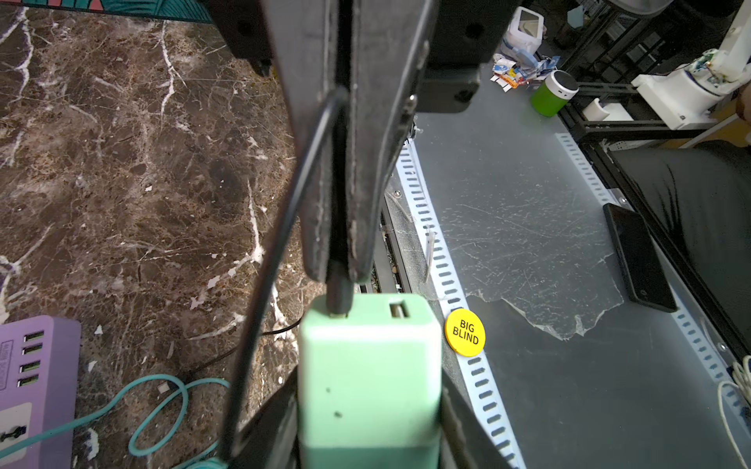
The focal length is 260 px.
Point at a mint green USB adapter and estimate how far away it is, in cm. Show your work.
Position in the image: (370, 377)
Edge pixels: (298, 381), (441, 381)
Span in the image = 441 - 298 = 143 px
Physical span ~ 3.8 cm
Distance = focal length * physical span / span in the image = 260 * 3.8 / 143 = 6.9 cm
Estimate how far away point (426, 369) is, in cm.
6.9
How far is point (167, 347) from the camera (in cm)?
25.3
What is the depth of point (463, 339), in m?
0.316
